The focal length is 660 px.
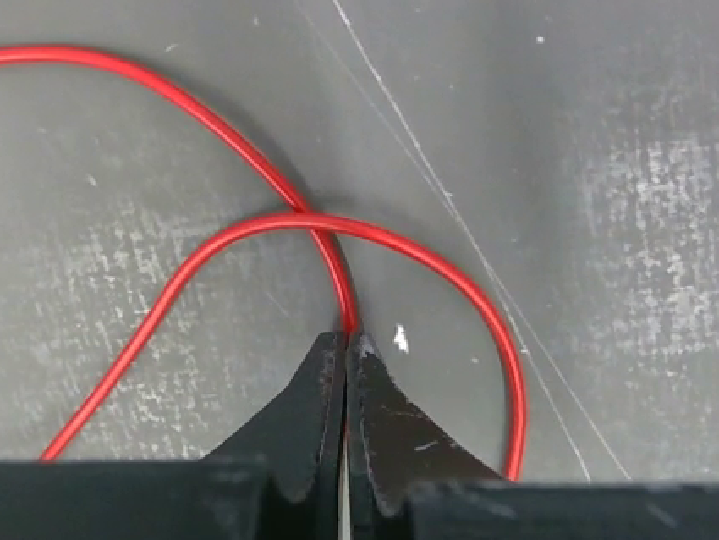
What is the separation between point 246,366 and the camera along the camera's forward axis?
15.6cm

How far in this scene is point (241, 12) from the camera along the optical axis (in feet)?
0.444

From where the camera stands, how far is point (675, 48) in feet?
0.429

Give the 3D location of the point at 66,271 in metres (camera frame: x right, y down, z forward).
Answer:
(-0.069, 0.000, 0.153)

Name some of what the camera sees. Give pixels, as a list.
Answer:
- red cable (192,102)

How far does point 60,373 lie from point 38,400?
0.010 m

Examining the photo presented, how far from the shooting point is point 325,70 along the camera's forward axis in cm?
13.7

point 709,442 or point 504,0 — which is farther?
point 709,442

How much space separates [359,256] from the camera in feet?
0.481

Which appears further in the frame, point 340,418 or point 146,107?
point 146,107

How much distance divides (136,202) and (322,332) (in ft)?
0.169

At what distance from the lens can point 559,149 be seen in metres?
0.137

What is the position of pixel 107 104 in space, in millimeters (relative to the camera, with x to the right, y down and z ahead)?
(-55, -36, 142)

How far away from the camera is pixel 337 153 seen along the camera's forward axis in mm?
141

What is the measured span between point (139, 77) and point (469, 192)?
74 millimetres

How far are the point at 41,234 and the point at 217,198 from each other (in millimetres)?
44

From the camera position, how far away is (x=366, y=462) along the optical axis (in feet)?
0.257

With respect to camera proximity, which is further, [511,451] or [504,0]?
[511,451]
